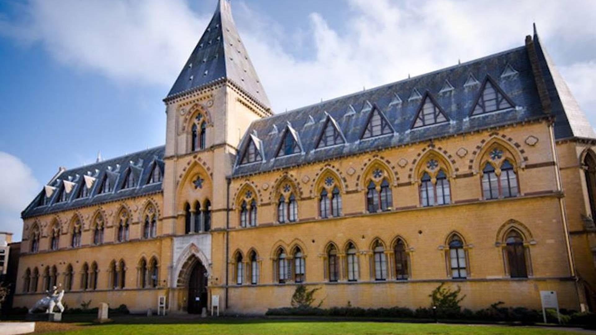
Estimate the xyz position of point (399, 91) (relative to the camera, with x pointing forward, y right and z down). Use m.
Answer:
(33.09, 6.90, -5.20)

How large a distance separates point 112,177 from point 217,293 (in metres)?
18.8

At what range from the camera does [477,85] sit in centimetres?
2905

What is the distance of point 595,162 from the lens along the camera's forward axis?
2834cm

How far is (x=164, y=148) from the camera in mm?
45594

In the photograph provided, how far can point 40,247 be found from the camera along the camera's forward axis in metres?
48.7

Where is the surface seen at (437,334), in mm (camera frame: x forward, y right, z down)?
(17609, 5059, 6063)

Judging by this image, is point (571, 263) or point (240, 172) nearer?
point (571, 263)

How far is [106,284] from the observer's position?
41.4m

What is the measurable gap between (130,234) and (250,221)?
13107 millimetres

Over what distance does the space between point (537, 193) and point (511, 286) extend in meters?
4.86

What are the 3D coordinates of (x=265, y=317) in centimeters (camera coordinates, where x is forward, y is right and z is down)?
(2977, -199, 922)

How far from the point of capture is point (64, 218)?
47375 mm

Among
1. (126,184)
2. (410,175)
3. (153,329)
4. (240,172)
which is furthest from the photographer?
(126,184)

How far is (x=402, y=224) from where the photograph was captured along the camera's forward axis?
2800 cm

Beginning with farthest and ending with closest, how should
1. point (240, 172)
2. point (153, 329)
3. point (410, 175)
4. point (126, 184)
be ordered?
1. point (126, 184)
2. point (240, 172)
3. point (410, 175)
4. point (153, 329)

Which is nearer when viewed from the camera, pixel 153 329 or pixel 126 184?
pixel 153 329

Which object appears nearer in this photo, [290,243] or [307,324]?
[307,324]

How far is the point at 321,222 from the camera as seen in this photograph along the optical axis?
31.0 metres

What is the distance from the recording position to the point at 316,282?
100.0 feet

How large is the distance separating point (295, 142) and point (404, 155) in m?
8.83

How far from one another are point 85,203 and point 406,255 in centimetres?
3223

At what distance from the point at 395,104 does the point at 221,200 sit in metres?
14.2
